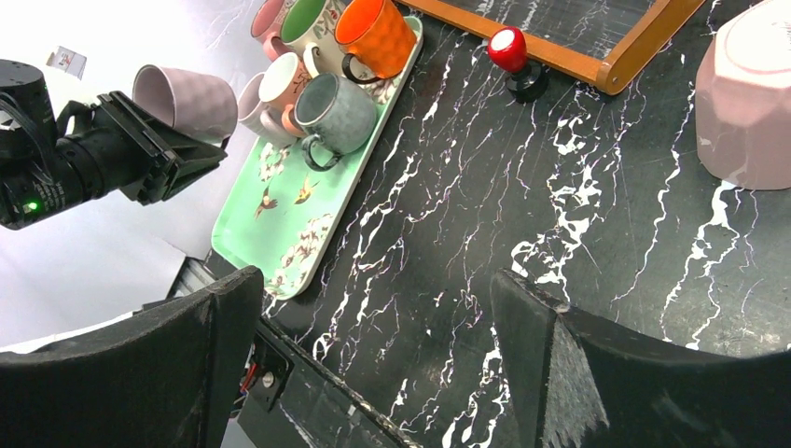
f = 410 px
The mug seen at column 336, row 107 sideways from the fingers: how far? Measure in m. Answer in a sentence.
I need to move sideways to line up with the mug seen at column 336, row 107, and the move is 0.062 meters left.
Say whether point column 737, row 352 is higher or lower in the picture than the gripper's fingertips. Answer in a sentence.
In the picture, point column 737, row 352 appears lower than the gripper's fingertips.
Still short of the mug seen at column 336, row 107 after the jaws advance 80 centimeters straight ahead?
Nope.
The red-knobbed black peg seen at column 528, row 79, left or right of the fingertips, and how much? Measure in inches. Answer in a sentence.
Relative to the jaws, the side-to-side position of the red-knobbed black peg seen at column 528, row 79 is 5.8 inches right.
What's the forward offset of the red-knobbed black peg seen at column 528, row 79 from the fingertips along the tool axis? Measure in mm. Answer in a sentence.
The approach-axis offset between the TCP and the red-knobbed black peg seen at column 528, row 79 is 300 millimeters.
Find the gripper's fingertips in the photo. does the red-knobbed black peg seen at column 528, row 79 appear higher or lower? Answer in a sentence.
In the photo, the red-knobbed black peg seen at column 528, row 79 appears higher than the gripper's fingertips.
